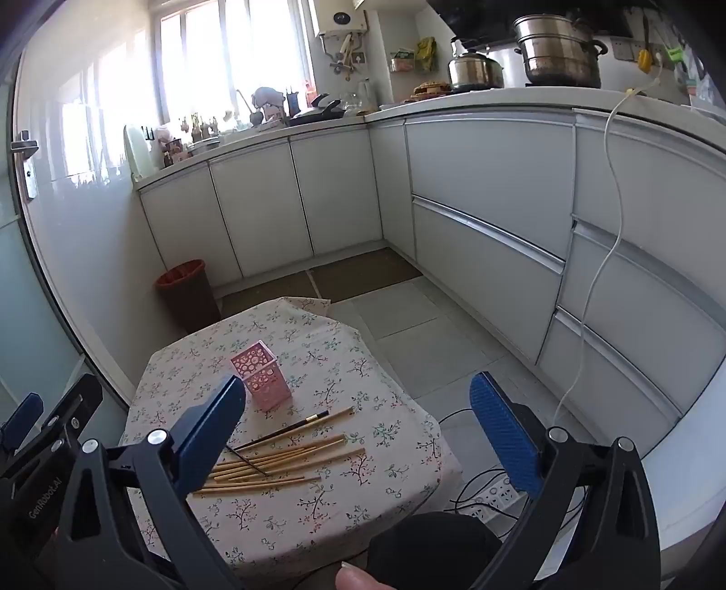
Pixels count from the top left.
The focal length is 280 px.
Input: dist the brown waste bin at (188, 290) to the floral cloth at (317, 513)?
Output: 1.083 meters
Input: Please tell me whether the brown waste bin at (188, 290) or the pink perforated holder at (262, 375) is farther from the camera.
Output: the brown waste bin
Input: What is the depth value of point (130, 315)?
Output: 0.807 meters
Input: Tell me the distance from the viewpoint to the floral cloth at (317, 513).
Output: 0.314 meters
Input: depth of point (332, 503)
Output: 0.327 meters
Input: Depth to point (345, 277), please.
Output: 1.428 meters
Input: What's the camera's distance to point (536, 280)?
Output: 0.593 meters
